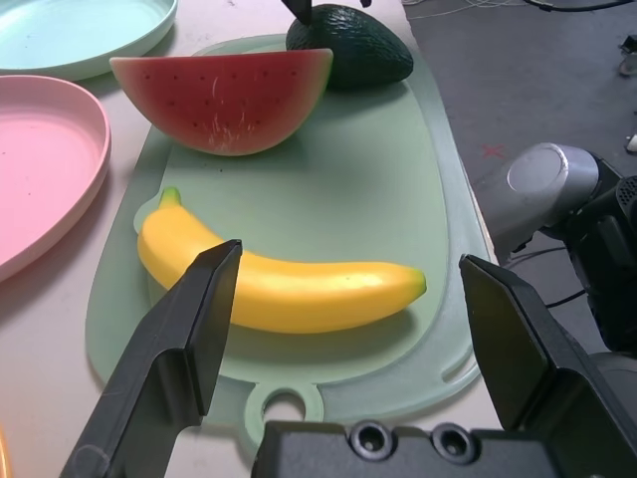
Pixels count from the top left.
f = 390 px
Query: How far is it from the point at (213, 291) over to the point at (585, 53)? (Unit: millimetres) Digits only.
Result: 1861
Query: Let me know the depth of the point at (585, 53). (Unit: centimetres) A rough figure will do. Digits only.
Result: 147
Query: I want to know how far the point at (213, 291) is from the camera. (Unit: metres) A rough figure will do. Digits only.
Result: 0.10
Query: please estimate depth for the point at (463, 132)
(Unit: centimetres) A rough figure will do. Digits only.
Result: 128
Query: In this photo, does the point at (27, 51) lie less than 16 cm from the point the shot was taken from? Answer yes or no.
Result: no
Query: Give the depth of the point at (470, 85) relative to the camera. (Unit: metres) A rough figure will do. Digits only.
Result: 1.42
